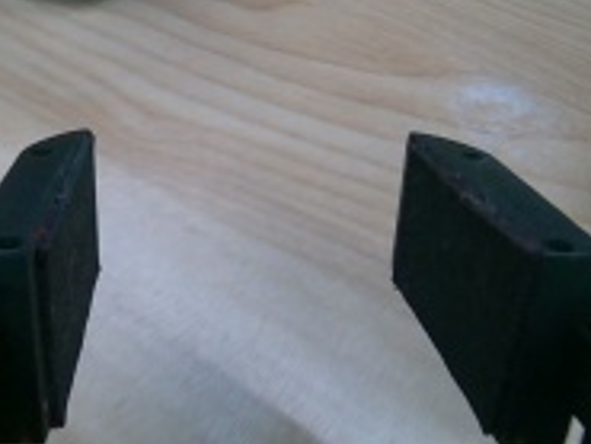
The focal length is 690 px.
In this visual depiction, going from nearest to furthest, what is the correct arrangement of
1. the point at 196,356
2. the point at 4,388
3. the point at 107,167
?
the point at 4,388
the point at 196,356
the point at 107,167

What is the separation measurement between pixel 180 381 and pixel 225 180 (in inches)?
1.99

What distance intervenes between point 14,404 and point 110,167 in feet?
0.301

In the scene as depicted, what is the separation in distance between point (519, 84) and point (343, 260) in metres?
0.085

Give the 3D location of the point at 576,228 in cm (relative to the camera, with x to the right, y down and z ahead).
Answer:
(3.0, 0.0, 8.0)

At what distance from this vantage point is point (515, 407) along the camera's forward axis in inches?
3.19

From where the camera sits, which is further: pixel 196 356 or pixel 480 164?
pixel 196 356

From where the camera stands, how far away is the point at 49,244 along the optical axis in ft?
0.231

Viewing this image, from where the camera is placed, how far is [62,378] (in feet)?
0.251

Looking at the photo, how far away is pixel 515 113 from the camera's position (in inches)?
7.64

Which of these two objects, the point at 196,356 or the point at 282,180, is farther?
the point at 282,180

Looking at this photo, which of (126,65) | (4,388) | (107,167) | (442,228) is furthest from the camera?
(126,65)

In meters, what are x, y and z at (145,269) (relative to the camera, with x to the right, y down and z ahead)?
(-0.032, 0.010, 0.142)

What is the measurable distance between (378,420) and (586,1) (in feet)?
0.546

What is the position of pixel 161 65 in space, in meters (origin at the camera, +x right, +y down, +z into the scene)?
(-0.036, -0.042, 0.180)

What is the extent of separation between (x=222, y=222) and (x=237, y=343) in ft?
0.096

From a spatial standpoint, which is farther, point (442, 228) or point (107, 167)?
point (107, 167)

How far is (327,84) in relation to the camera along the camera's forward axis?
0.616 feet

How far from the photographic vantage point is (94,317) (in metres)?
0.134

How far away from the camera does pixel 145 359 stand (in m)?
0.131

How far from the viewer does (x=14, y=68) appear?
169 mm

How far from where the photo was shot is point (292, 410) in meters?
0.132
